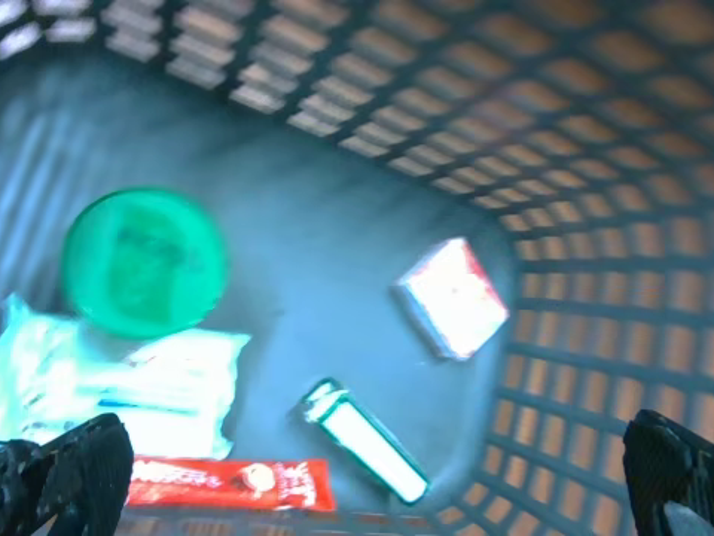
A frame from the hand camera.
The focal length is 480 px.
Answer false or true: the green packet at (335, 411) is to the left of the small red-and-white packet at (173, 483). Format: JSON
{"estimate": "false"}

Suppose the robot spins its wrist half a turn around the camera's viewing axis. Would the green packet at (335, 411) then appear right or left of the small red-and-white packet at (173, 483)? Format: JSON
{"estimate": "left"}

